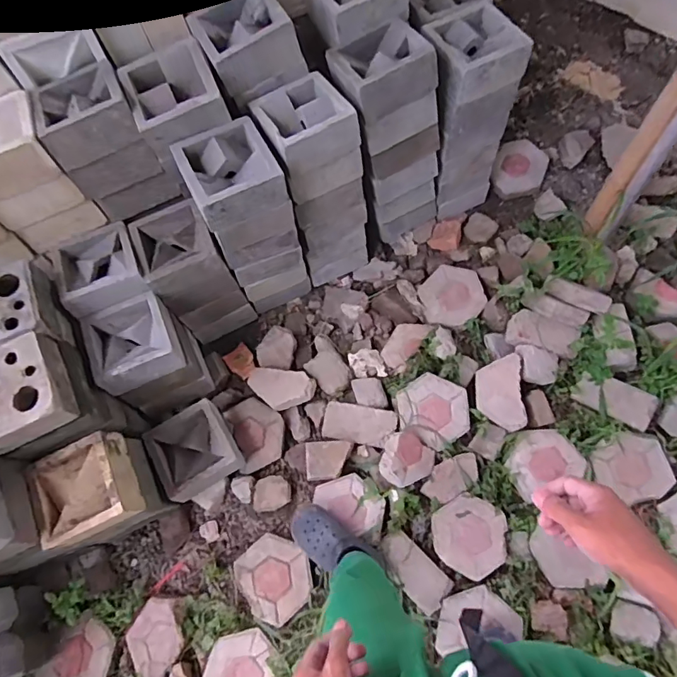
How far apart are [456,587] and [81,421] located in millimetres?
1031

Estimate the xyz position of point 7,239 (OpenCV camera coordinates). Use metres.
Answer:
(-0.814, -0.242, 1.200)

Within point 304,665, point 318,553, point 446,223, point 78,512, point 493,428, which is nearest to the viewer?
point 304,665

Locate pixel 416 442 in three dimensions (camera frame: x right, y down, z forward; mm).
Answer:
(223, 297, 1388)

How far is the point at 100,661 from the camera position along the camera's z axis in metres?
1.251

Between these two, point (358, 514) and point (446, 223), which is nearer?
point (358, 514)

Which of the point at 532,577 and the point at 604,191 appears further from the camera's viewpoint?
the point at 604,191

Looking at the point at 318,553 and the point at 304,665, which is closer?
the point at 304,665

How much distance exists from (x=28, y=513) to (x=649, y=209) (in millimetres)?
1942

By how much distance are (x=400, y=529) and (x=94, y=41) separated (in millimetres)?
1419

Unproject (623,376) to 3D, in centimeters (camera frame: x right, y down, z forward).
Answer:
(83.9, 11.2, 143.8)

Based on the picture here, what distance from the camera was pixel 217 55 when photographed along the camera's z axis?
3.603 ft

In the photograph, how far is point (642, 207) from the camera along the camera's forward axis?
1595 millimetres

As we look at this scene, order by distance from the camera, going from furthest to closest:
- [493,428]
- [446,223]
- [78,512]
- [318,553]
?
1. [446,223]
2. [493,428]
3. [318,553]
4. [78,512]

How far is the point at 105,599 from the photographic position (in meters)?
1.297

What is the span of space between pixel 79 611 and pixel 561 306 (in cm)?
157.9

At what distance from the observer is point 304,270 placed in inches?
58.34

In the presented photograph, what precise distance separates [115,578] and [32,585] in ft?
0.705

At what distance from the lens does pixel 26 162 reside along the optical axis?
1.052m

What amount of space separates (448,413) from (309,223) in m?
0.676

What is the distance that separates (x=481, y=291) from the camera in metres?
1.544

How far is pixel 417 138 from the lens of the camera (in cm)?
128.8

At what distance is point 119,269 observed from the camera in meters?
1.256
